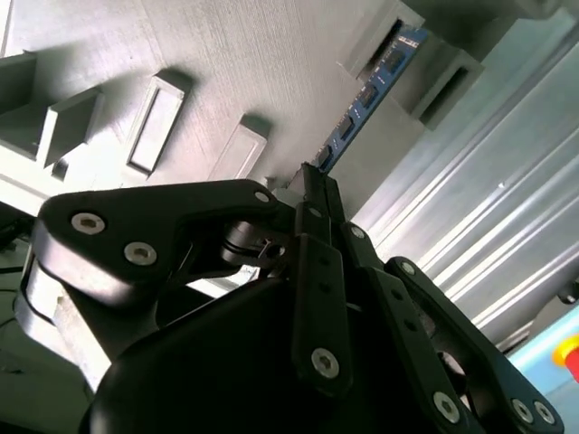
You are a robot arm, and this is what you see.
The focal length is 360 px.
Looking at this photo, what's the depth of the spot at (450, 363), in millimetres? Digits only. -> 103
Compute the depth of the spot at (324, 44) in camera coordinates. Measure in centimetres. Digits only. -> 17.4
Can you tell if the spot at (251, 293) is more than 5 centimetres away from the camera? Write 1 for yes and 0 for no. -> 1
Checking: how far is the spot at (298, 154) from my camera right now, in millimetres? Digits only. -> 206
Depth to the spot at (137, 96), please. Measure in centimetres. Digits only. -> 19.0
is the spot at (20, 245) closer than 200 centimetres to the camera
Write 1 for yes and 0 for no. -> 1
